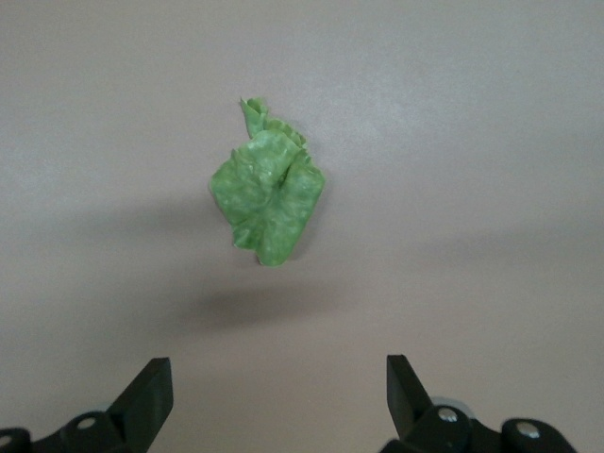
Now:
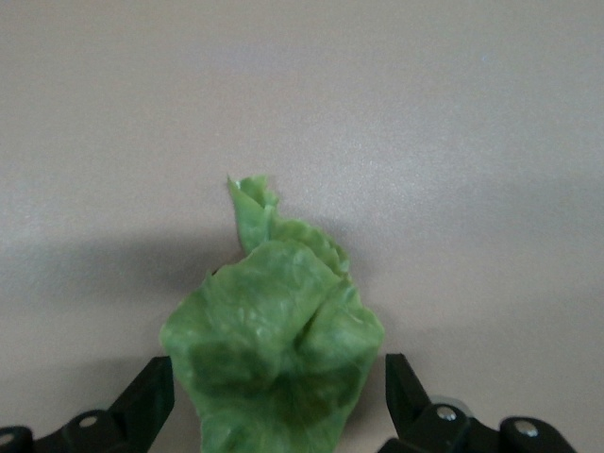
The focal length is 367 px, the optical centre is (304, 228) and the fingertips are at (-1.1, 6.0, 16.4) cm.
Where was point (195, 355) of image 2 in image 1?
[229, 192]
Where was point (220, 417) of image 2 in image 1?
[242, 226]
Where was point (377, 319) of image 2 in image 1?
[321, 172]
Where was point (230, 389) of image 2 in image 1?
[247, 209]
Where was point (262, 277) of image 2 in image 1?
[261, 149]
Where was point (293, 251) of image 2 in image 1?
[276, 135]
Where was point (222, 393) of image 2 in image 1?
[243, 212]
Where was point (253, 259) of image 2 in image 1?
[255, 139]
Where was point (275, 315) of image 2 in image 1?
[268, 167]
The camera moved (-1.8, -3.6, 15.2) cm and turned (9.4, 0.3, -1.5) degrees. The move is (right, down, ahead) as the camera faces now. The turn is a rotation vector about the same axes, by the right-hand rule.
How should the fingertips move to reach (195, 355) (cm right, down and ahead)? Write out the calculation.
In image 1: (229, 192)
Lens distortion: small
Without the rotation = (229, 192) rotated by (-9.4, -0.3, 1.5) degrees = (227, 250)
Disparity in y = 250 - 355 = -105 px
Pixels from centre = 250 - 228 = 22 px
Depth = (focal length * move down - pixels from centre * move ahead) / disparity = (367 * (-3.6) - 22 * 15.2) / (-105) = (-1321.2 - 334.4) / (-105) = -1655.6 / (-105) = 15.8 cm
Right of the camera = (x - centre x) * depth / focal length = (195 - 304) * 15.8 / 367 = -4.7 cm
Down from the camera = (y - centre y) * depth / focal length = (355 - 228) * 15.8 / 367 = 5.5 cm
Offset = (right, down, depth) - fingertips = (-4.7, 5.5, 15.8) - (-1.1, 6.0, 16.4) = (-3.6, -0.5, -0.6) cm
Between the fingers? maybe
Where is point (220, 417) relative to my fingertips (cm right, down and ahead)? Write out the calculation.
In image 1: (242, 226)
Lens distortion: small
Without the rotation = (242, 226) rotated by (-9.4, -0.3, 1.5) degrees = (239, 285)
Disparity in y = 285 - 417 = -132 px
Pixels from centre = 285 - 228 = 57 px
Depth = (focal length * move down - pixels from centre * move ahead) / disparity = (367 * (-3.6) - 57 * 15.2) / (-132) = (-1321.2 - 866.4) / (-132) = -2187.6 / (-132) = 16.6 cm
Right of the camera ≈ -3.8 cm
Down from the camera ≈ 8.7 cm
Offset = (right, down, depth) - fingertips = (-3.8, 8.7, 16.6) - (-1.1, 6.0, 16.4) = (-2.7, 2.7, 0.2) cm
Between the fingers? no
